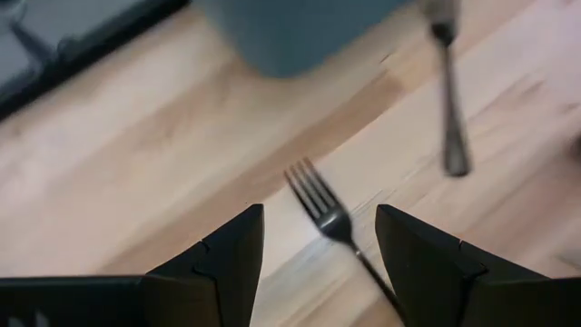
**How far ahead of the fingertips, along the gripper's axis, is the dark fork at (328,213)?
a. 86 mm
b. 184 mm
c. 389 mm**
a. 86 mm

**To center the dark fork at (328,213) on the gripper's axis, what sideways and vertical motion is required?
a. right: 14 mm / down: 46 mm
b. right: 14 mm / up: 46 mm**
a. right: 14 mm / down: 46 mm

